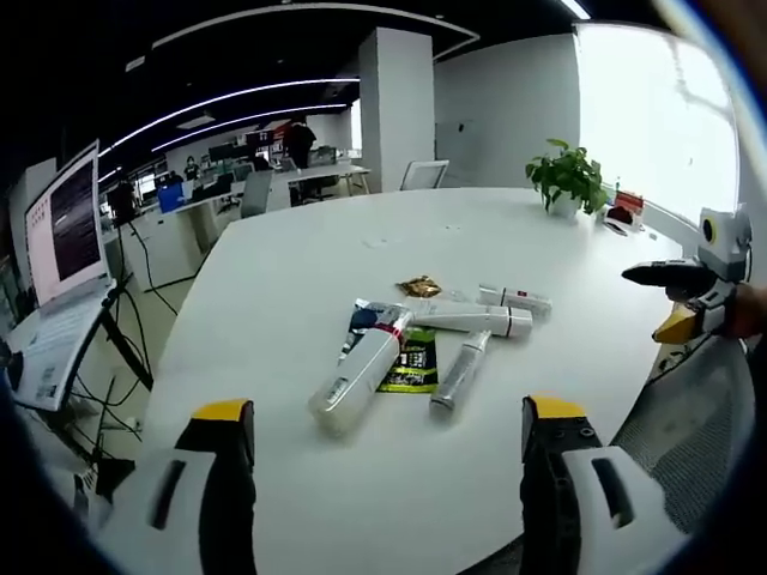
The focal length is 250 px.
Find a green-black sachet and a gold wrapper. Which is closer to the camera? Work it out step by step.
Green-black sachet: at (410, 363), depth ≈ 29.1 cm
Gold wrapper: at (421, 284), depth ≈ 44.3 cm
Depths: 29.1 < 44.3
Closer to the camera: green-black sachet
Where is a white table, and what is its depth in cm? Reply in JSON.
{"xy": [360, 480], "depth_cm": 17.4}
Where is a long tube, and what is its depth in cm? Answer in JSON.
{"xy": [475, 319], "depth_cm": 32.3}
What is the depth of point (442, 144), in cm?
344.2
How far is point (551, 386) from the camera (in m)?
0.242
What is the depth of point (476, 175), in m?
3.082
